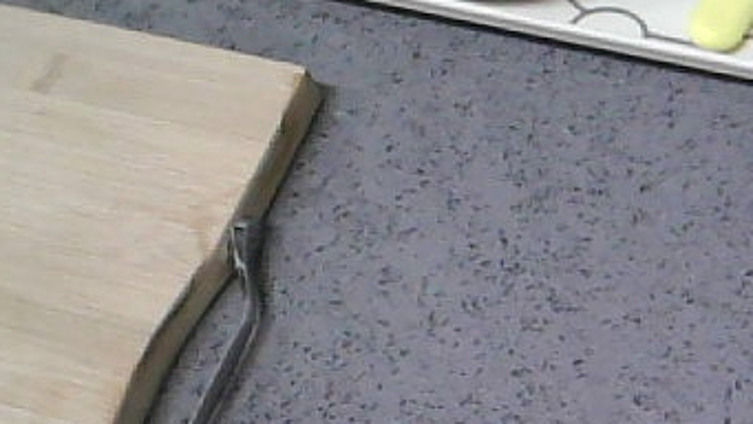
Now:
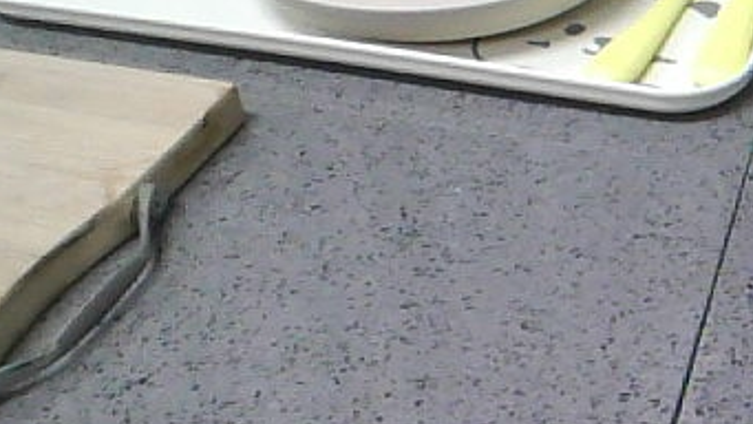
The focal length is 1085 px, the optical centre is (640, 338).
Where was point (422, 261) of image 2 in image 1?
[528, 309]
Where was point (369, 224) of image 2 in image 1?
[469, 255]
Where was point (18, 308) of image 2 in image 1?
[141, 393]
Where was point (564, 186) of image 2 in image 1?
[670, 196]
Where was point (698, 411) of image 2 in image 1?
out of view
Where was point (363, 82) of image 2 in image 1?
[440, 32]
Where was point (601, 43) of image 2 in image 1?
out of view
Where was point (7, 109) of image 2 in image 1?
[76, 111]
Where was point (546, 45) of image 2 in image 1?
out of view
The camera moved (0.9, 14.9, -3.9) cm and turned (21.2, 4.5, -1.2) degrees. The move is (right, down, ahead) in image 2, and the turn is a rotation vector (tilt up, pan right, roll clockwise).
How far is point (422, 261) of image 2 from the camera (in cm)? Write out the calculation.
Same point in image 1: (528, 309)
Lens distortion: small
With the camera's turn undone = (528, 309) rotated by (-21.2, -4.5, 1.2) degrees = (427, 725)
Disparity in y = 725 - 261 = 464 px
Pixels from centre = 725 - 338 = 387 px
Depth = (focal length * move down - pixels from centre * move ahead) / disparity = (1085 * 14.9 - 387 * (-3.9)) / 464 = (16166.5 - (-1509.3)) / 464 = 17675.8 / 464 = 38.1 cm
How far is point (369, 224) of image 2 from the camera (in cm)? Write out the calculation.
Same point in image 1: (469, 255)
Lens distortion: small
With the camera's turn undone = (469, 255) rotated by (-21.2, -4.5, 1.2) degrees = (368, 663)
Disparity in y = 663 - 224 = 439 px
Pixels from centre = 663 - 338 = 325 px
Depth = (focal length * move down - pixels from centre * move ahead) / disparity = (1085 * 14.9 - 325 * (-3.9)) / 439 = (16166.5 - (-1267.5)) / 439 = 17434 / 439 = 39.7 cm
